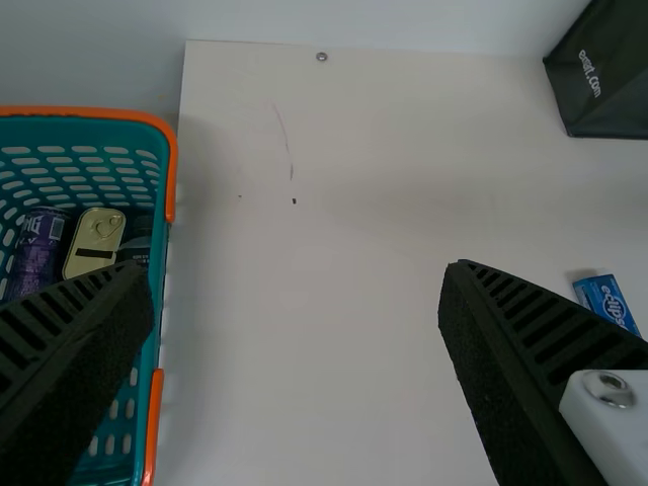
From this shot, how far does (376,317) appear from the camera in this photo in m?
0.394

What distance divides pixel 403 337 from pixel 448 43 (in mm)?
390

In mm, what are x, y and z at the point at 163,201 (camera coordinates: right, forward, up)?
(-140, 344, 30)

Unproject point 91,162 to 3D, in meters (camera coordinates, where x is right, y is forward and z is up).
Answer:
(-0.267, 0.450, 0.085)

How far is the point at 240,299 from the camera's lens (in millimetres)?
387

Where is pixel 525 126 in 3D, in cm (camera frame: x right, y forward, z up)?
(26.0, 50.5, 14.3)

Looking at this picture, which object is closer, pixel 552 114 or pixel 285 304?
pixel 285 304

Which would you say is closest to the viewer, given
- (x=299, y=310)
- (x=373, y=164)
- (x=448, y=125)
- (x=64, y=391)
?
(x=64, y=391)

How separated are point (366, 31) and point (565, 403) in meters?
0.521

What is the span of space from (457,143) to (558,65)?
0.618ft

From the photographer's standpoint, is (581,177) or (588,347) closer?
(588,347)

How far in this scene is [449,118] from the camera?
0.496 metres

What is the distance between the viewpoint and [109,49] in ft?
1.635

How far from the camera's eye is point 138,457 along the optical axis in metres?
0.277

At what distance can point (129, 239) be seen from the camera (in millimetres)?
485

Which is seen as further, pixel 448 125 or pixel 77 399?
pixel 448 125

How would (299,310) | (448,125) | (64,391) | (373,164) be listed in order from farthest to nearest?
(448,125)
(373,164)
(299,310)
(64,391)

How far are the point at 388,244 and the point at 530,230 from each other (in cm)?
17.0

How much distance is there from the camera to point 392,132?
479mm

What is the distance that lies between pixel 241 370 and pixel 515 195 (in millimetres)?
363

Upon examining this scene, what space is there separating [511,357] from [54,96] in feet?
2.272

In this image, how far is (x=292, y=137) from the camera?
0.461 metres

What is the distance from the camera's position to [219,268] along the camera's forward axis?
39.6cm
